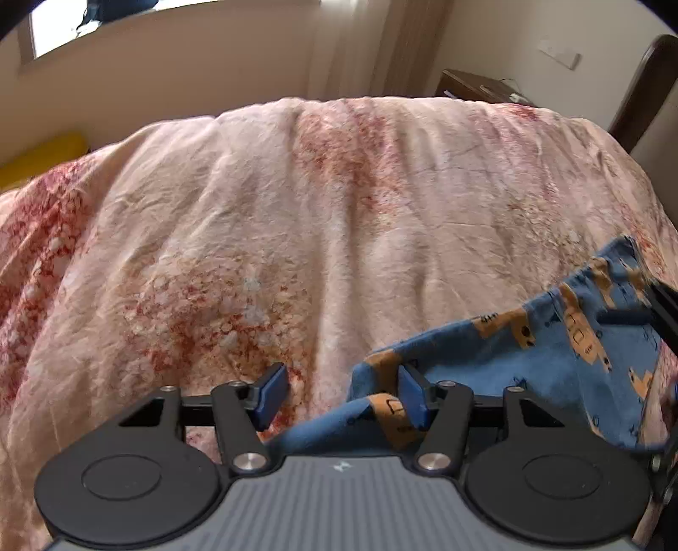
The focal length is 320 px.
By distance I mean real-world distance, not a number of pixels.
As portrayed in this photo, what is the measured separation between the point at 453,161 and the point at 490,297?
117mm

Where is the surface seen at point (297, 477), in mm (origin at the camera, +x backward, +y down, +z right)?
(-52, 35, -9)

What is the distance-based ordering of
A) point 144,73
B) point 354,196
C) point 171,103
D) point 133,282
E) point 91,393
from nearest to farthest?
1. point 91,393
2. point 133,282
3. point 354,196
4. point 144,73
5. point 171,103

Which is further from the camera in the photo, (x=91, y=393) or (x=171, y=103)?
(x=171, y=103)

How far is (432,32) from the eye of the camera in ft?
3.220

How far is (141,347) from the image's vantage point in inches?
4.59

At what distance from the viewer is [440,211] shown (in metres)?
0.195

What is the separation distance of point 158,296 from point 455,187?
7.94 inches

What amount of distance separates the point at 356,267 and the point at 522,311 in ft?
0.344

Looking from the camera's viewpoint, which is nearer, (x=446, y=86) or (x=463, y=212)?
(x=463, y=212)

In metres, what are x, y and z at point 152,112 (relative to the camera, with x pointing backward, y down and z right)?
(-0.919, -0.711, -0.750)

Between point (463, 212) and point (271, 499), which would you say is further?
point (463, 212)

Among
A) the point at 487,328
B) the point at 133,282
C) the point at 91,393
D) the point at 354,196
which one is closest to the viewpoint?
the point at 91,393

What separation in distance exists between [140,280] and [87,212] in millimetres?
67

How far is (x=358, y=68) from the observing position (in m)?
1.087

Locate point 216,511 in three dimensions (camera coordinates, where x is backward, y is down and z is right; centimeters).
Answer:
(-4.1, 3.8, -2.2)

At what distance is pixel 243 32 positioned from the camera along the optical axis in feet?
2.728

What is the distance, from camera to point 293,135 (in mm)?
194

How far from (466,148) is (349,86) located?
3.997 ft

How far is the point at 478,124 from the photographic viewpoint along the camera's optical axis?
267 mm

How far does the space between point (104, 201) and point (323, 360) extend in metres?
0.157

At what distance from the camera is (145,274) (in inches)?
5.12

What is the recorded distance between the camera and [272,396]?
10.5 cm
